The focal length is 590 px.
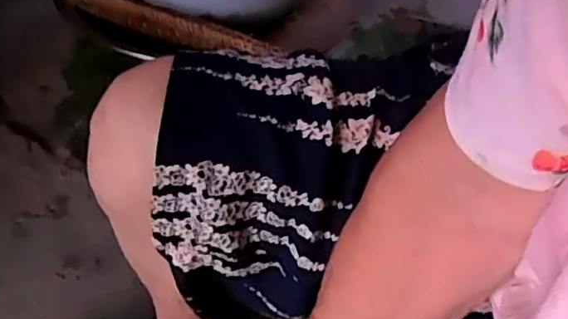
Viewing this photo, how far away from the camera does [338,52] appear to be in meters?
1.042

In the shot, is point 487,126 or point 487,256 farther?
point 487,256

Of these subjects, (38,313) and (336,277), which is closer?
(336,277)

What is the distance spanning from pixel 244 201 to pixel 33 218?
21.72 inches

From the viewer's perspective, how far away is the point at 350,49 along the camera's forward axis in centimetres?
104.7

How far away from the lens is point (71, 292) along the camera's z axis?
74.5 cm

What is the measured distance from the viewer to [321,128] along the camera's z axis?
0.336 m

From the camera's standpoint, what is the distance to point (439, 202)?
0.295 m

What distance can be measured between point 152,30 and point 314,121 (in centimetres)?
54.8

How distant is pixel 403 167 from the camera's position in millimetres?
303

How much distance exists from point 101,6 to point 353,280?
2.059ft

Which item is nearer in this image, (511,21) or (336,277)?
(511,21)

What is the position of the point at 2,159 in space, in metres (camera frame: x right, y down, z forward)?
(-0.404, -0.001, 0.849)

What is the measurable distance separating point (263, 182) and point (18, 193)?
58.9cm

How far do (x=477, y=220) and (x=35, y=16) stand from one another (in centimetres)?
84.1

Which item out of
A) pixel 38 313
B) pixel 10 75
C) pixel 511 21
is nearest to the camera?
pixel 511 21

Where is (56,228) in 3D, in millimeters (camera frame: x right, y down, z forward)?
(-304, 90, 796)

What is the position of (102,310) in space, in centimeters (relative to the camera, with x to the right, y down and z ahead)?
(-21.8, 18.0, 72.7)

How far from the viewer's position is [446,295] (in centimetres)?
31.2

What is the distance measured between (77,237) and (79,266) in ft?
0.139

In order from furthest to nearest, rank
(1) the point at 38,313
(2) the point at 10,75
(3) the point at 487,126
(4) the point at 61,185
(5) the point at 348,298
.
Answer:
(2) the point at 10,75, (4) the point at 61,185, (1) the point at 38,313, (5) the point at 348,298, (3) the point at 487,126

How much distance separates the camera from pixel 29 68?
97.0cm

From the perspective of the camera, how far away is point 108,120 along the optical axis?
34.7 centimetres
